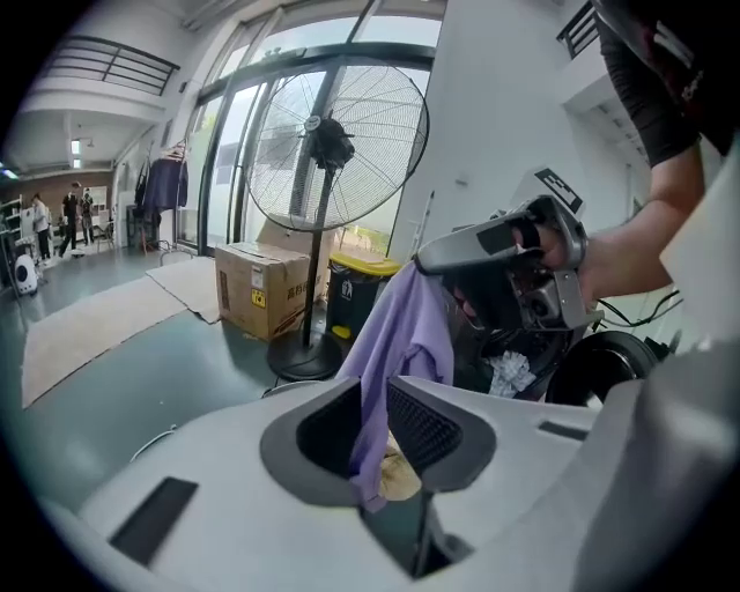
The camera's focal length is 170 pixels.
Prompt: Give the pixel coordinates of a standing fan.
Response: x=337, y=140

